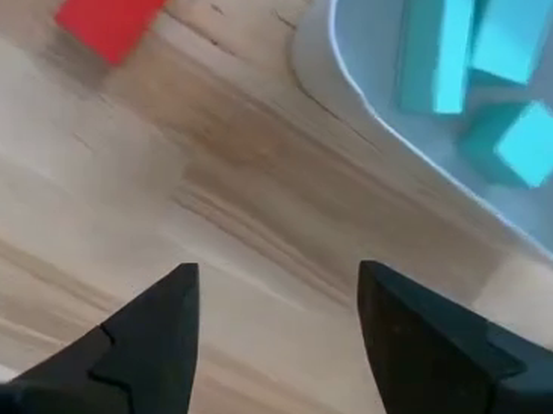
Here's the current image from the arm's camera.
If the red block at (111, 8) were packed so it is in the same image column as the blue block at (517, 142), would that mean pushing it left?
(1) yes (2) no
2

To widen the gap between the red block at (111, 8) and the blue block at (517, 142) by moving only the red block at (111, 8), should it be shoved left or right in the image?
(1) left (2) right
1

If this image loads line by line from the bottom up, which of the blue block at (517, 142) or the red block at (111, 8) appears on screen first?
(1) the red block (2) the blue block
2

